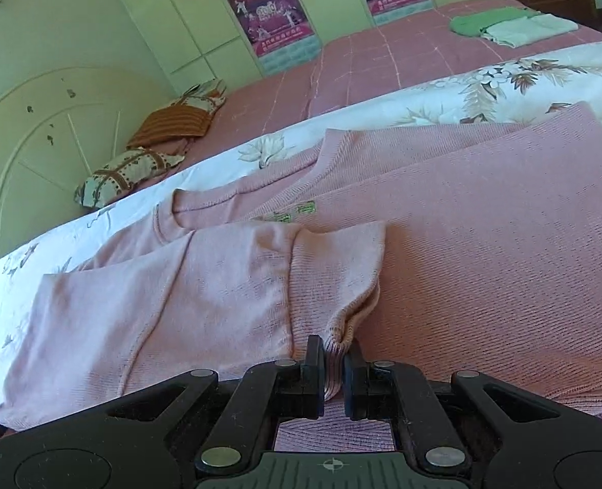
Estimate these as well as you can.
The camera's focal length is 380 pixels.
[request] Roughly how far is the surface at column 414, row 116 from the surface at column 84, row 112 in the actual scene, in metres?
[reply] 1.672 metres.
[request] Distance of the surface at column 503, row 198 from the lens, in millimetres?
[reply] 182 millimetres.
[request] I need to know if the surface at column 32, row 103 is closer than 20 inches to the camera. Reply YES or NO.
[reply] NO.
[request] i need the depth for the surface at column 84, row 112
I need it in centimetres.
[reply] 146.9 centimetres.
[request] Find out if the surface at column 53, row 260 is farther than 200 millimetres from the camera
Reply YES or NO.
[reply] YES.
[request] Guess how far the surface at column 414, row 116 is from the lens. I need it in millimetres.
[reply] 291 millimetres.
